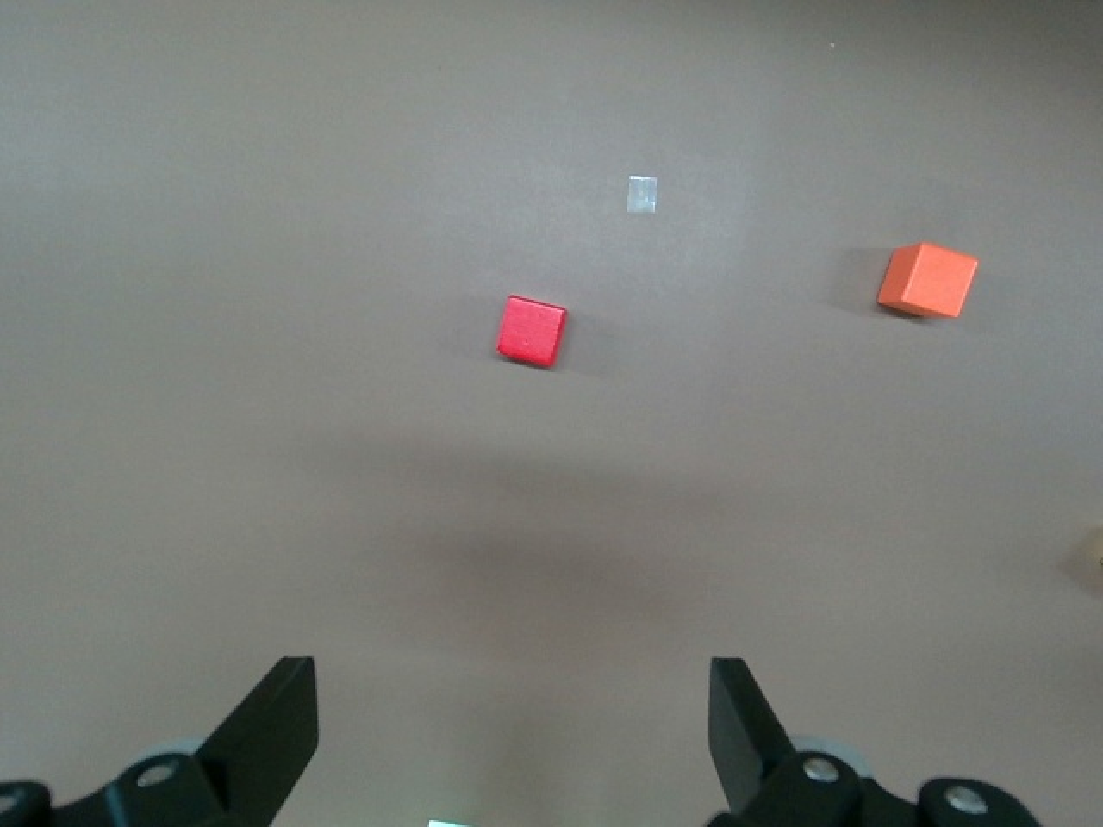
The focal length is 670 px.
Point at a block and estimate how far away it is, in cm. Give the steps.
Location: (928, 276)
Edge pixels: (888, 267), (968, 293)
Span in pixels = sqrt((968 - 888)**2 + (293 - 267)**2) = 84 px
True span ~ 6.5 cm
Distance = focal length * true span / span in pixels = 670 * 6.5 / 84 = 51.8 cm
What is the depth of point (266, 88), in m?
0.572
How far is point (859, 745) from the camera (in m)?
0.653
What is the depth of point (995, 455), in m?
0.601
